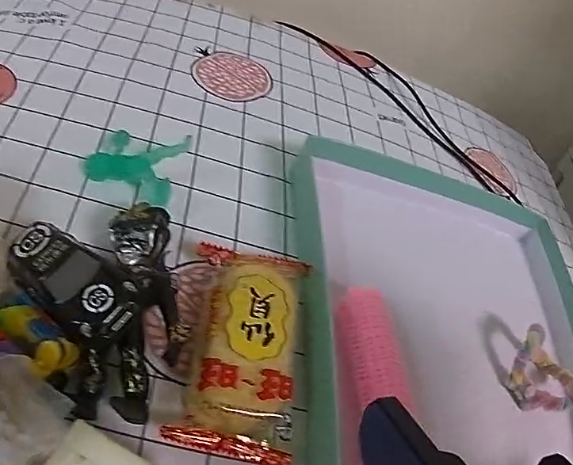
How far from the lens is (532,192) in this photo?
51.6 cm

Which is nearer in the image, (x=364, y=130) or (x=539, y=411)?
(x=539, y=411)

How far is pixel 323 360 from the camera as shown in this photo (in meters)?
0.232

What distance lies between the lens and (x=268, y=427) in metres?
0.202

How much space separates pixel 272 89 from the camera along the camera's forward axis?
40.9 centimetres

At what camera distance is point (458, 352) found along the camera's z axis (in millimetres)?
312

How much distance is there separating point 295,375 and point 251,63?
297mm

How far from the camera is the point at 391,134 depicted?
0.437m

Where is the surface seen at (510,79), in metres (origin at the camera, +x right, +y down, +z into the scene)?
(0.306, -0.198, 0.573)

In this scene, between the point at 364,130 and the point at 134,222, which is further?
the point at 364,130

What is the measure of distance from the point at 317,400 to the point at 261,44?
1.181 feet

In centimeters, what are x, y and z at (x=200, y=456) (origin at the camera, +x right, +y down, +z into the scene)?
(-3.4, 9.7, 19.4)

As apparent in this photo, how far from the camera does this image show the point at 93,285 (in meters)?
0.180

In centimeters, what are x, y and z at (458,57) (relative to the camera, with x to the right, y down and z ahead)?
(22.5, -21.5, 55.6)

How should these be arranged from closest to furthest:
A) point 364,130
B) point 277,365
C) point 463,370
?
point 277,365, point 463,370, point 364,130

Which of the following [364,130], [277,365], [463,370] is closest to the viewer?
[277,365]

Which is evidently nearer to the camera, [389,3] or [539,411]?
[539,411]

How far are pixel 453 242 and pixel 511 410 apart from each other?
13.8 centimetres

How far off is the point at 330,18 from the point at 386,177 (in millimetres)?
262

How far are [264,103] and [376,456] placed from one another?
331 mm

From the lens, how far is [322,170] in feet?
1.154

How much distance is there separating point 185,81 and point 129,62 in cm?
4.6

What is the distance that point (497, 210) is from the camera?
0.402m
